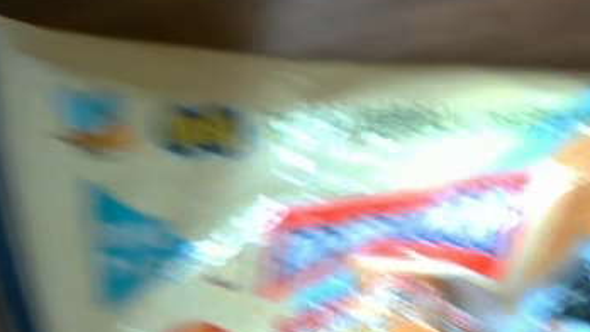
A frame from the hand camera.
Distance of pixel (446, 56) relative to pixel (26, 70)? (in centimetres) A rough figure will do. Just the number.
12

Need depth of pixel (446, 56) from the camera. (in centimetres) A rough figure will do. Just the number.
17

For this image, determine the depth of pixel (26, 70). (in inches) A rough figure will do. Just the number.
6

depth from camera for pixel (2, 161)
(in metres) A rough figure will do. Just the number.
0.17

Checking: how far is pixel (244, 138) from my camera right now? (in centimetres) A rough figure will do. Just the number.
16

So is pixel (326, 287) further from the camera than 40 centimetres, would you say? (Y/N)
N

